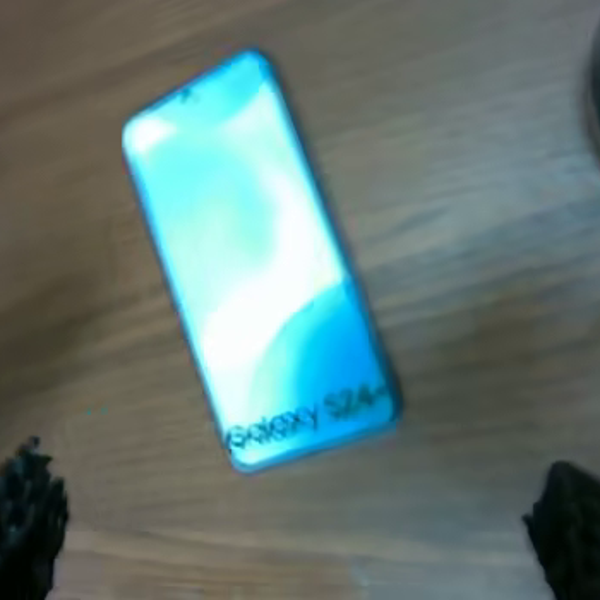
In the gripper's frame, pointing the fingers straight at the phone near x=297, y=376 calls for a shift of 0.5 centimetres to the left and 4.9 centimetres down.
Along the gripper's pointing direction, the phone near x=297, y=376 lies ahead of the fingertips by 11.0 centimetres.
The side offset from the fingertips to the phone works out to 0.5 centimetres to the left.
